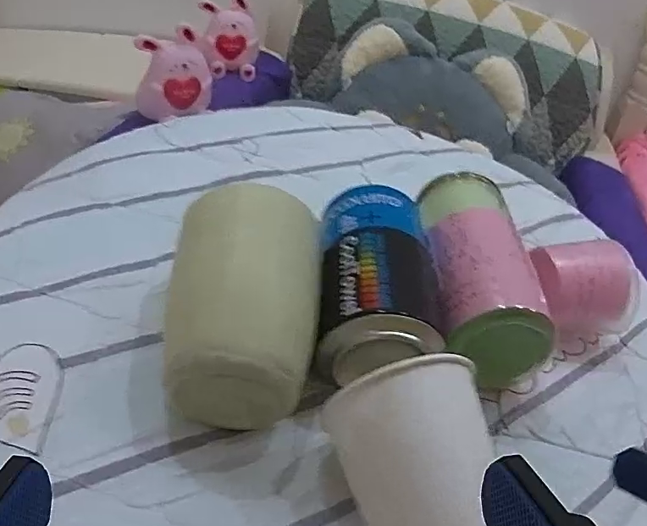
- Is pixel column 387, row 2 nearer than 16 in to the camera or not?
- No.
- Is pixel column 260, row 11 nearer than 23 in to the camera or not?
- No.
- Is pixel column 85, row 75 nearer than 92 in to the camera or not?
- Yes.
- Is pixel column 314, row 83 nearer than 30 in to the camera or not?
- No.
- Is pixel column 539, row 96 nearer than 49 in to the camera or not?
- Yes.
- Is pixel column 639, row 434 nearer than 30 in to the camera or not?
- Yes.
